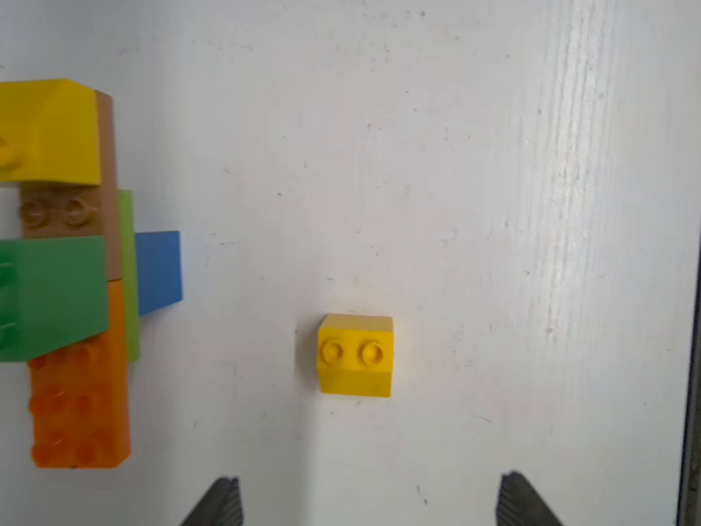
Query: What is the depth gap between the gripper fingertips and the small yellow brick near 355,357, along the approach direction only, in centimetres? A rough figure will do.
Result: 8
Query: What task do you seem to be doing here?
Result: Building with toy bricks
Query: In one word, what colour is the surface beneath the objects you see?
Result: White
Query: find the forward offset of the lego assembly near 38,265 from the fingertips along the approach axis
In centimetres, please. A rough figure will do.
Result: 5
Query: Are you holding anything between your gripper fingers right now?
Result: No, nothing
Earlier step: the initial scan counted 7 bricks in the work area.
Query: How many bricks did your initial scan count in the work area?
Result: The initial scan counted 7 bricks.
